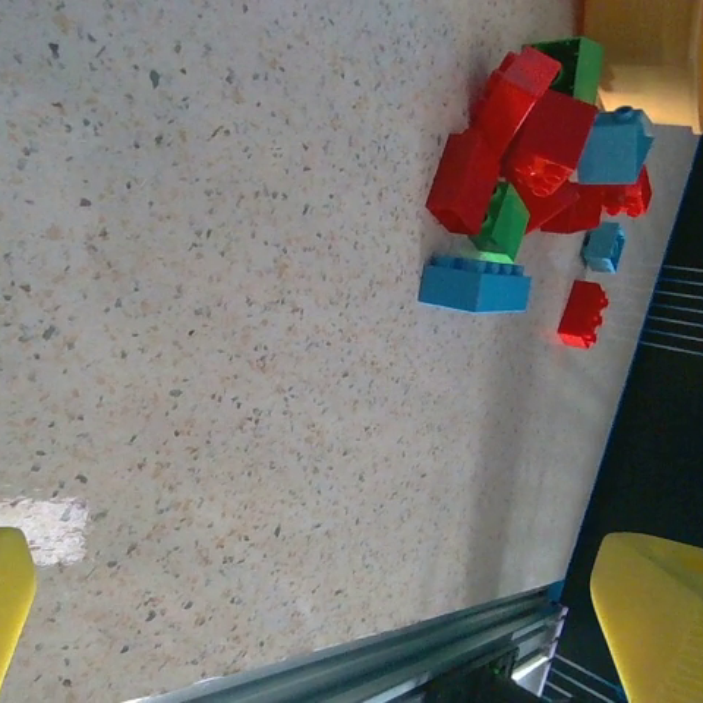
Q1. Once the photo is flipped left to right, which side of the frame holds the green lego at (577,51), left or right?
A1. left

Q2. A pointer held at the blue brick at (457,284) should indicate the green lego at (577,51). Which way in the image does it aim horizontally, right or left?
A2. right

